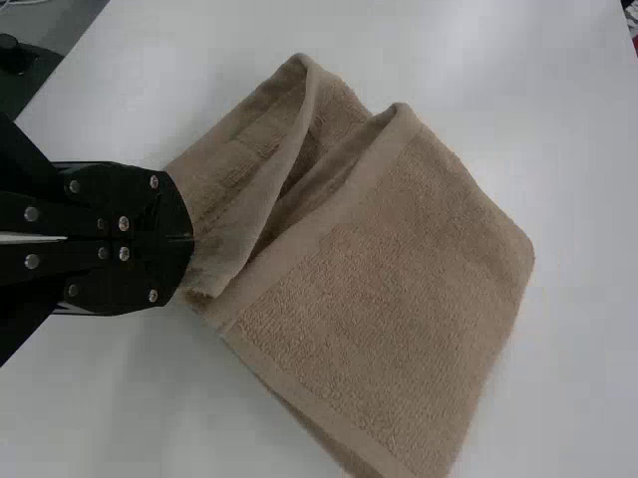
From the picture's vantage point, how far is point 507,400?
28.0cm

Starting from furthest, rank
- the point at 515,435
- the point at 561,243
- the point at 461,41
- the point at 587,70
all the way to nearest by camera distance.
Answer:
1. the point at 587,70
2. the point at 461,41
3. the point at 561,243
4. the point at 515,435

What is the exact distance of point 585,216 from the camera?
375 mm

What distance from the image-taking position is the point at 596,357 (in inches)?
12.21

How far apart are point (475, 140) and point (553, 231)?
108 mm

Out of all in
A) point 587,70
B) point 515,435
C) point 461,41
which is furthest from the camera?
point 587,70

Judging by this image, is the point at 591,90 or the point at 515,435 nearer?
the point at 515,435

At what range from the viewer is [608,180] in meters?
0.41

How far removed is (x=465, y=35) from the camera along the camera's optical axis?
431mm

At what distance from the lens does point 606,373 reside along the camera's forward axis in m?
0.31

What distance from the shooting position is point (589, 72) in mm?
498

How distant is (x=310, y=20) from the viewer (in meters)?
0.35

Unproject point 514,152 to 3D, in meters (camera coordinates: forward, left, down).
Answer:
(0.376, -0.184, -0.081)

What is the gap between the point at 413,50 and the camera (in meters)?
0.39

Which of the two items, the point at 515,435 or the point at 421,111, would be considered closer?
the point at 515,435

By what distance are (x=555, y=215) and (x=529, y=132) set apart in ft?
0.31

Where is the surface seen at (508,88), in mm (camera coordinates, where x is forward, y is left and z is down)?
(419, -199, -160)

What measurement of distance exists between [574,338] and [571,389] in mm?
41

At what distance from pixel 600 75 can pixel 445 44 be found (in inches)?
9.86

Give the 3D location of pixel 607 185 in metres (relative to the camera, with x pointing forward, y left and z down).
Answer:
(0.408, -0.298, -0.054)

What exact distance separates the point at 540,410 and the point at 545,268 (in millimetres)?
114

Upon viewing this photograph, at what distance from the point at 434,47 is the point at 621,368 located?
339 mm
